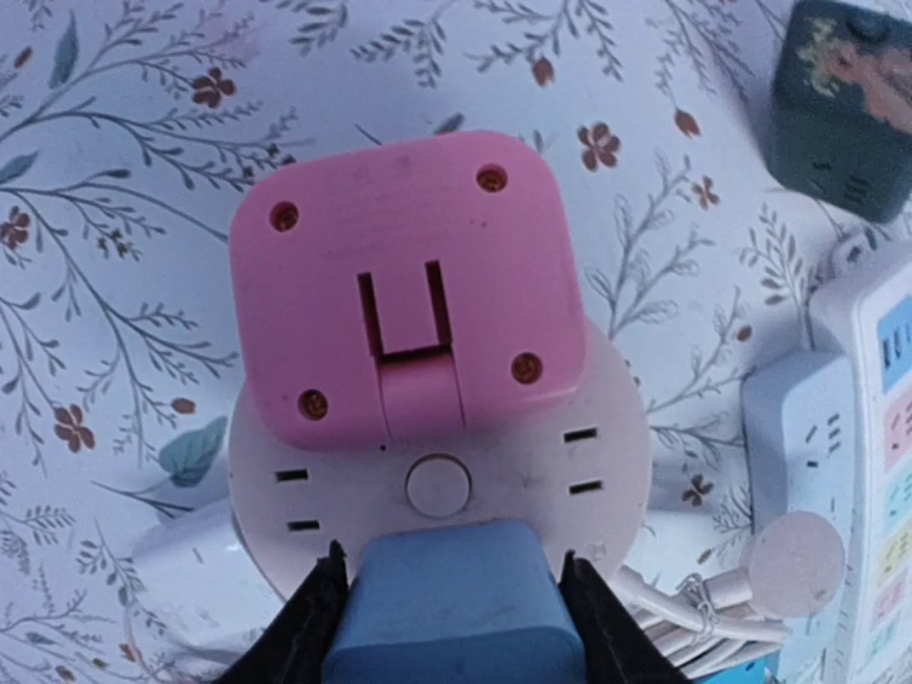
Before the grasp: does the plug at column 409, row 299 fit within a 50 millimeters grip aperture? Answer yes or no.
No
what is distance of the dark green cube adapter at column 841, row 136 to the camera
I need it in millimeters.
106 millimeters
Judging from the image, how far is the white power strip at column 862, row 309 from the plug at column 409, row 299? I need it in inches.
6.8 inches
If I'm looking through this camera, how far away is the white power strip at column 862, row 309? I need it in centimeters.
14.0 centimeters
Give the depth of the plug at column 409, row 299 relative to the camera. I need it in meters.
0.086 meters
